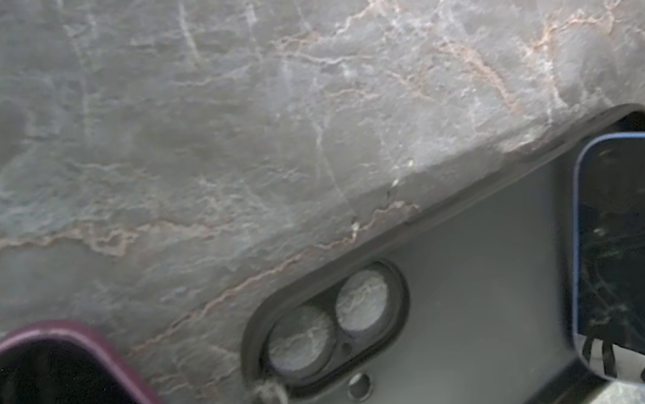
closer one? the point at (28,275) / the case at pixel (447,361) Should be the point at (28,275).
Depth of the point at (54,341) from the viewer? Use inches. I'd say 4.0 inches.
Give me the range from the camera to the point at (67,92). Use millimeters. Estimated at 108 millimeters.
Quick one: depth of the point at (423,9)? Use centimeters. It's about 13.0 centimeters away.
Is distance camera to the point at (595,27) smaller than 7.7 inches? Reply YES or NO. YES
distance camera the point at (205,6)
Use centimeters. Roughly 11.4 centimeters from the viewpoint.
